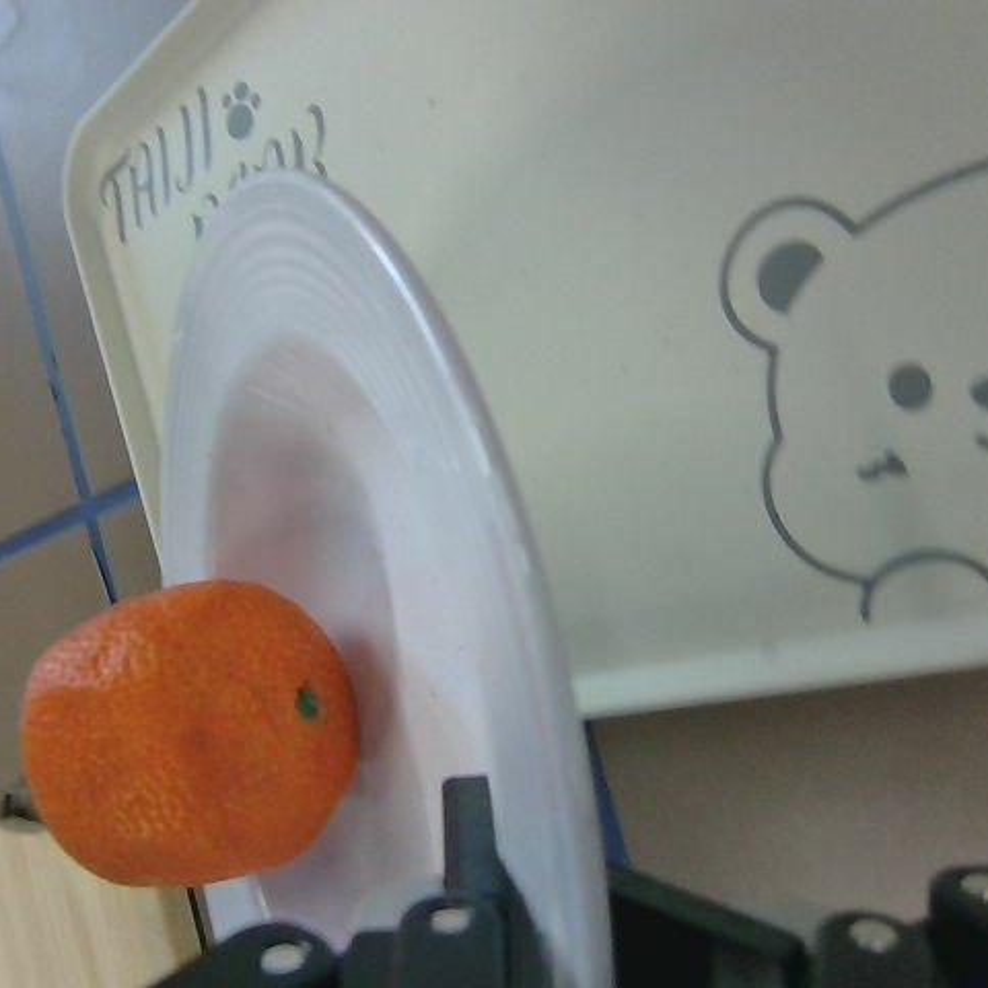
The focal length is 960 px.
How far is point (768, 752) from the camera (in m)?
0.253
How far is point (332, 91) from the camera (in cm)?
31.7
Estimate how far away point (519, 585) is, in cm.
12.9
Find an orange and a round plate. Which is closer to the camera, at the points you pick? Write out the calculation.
Orange: pixel (190, 731), depth ≈ 21.1 cm
Round plate: pixel (336, 474), depth ≈ 25.1 cm
Compare the depths: 21.1 < 25.1
Closer: orange
